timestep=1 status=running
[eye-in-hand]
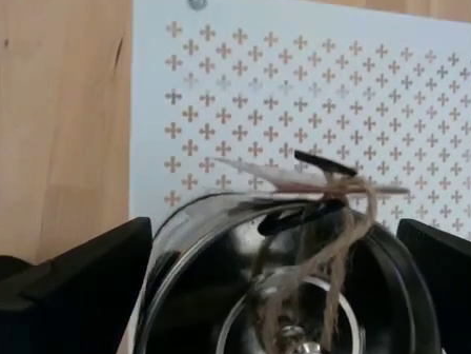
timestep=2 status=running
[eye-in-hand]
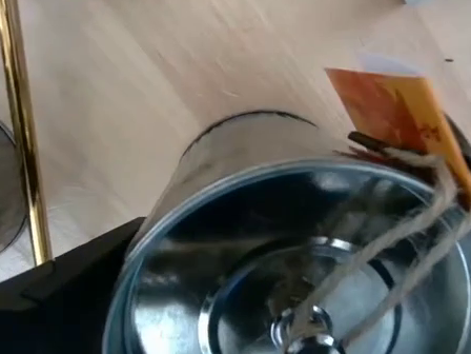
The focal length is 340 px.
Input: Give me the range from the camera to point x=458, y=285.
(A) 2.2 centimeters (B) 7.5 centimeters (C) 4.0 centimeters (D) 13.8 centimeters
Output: B
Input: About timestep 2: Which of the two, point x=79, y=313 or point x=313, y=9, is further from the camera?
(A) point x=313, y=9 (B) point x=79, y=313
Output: A
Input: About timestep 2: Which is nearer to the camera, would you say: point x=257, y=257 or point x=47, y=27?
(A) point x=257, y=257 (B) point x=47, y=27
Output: A
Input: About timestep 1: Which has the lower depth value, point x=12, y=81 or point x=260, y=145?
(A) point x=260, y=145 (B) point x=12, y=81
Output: A
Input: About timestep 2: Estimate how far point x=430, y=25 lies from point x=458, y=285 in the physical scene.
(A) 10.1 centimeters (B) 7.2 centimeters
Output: A
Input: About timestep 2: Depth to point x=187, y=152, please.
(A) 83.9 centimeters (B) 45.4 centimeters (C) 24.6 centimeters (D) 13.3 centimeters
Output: D
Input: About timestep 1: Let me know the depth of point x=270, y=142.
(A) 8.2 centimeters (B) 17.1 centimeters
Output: B
